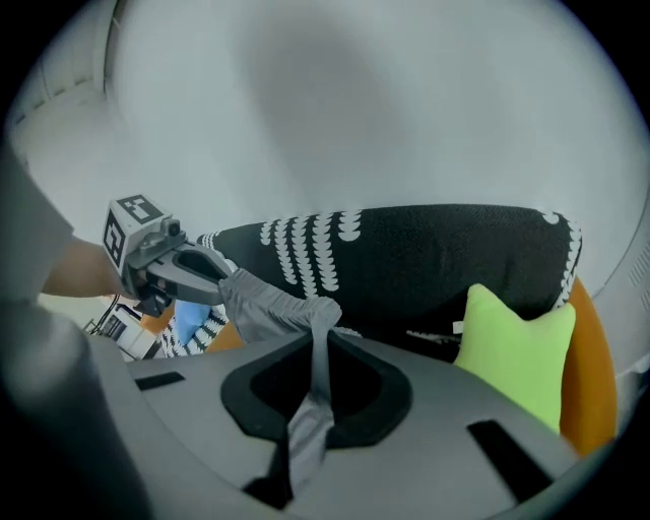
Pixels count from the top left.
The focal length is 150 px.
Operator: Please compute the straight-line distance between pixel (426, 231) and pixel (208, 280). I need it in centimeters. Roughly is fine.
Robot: 32 centimeters
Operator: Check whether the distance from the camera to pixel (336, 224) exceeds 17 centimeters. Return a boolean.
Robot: true
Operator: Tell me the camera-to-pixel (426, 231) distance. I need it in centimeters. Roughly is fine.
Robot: 23 centimeters
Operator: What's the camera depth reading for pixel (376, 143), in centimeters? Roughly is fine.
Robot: 22 centimeters
